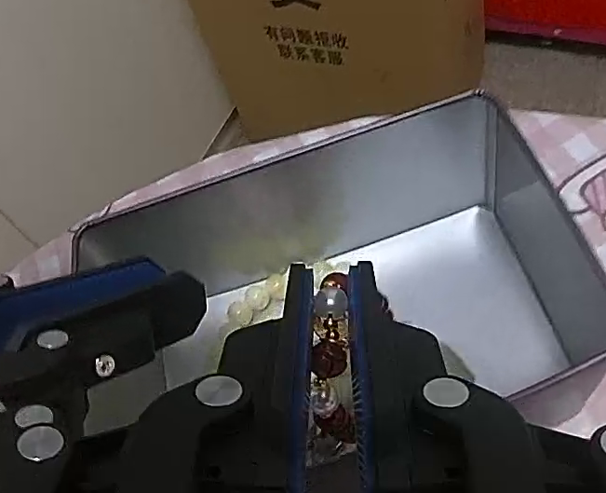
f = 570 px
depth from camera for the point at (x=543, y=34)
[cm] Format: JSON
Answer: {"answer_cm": 110.2}
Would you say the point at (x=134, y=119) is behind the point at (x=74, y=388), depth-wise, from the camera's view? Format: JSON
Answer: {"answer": true}
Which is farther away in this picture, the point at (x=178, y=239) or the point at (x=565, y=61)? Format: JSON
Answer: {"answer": "point at (x=565, y=61)"}
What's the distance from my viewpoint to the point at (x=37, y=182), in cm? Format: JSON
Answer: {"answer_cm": 79.0}
